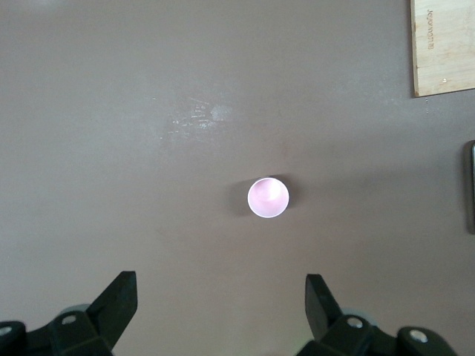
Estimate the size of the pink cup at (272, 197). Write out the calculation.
Real size ≈ 8.4 cm
Endpoints: (248, 197), (289, 197)
Apparent size = 289 - 248 = 41 px
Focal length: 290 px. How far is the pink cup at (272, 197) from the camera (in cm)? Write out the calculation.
Depth = focal length * real size / apparent size = 290 * 8.4 / 41 = 59.4 cm
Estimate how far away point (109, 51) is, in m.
0.584
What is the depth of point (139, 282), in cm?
67.2
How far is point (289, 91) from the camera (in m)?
0.584
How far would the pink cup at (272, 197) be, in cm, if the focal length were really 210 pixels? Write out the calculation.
Depth = focal length * real size / apparent size = 210 * 8.4 / 41 = 43.0 cm
